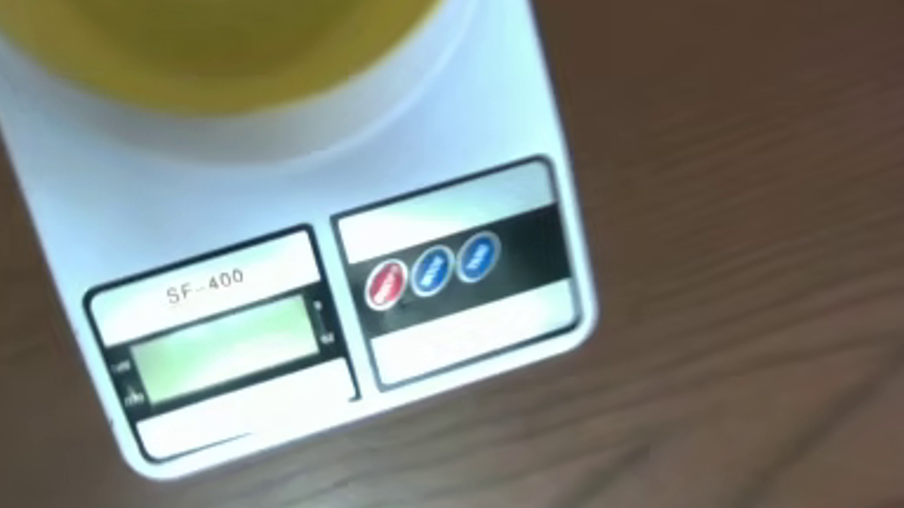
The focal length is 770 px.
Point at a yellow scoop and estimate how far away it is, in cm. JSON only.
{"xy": [210, 19], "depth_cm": 19.0}
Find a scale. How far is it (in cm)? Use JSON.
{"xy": [297, 288], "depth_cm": 22.3}
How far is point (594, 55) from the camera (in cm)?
24.5
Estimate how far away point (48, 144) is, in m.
0.205
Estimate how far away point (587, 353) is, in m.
0.258
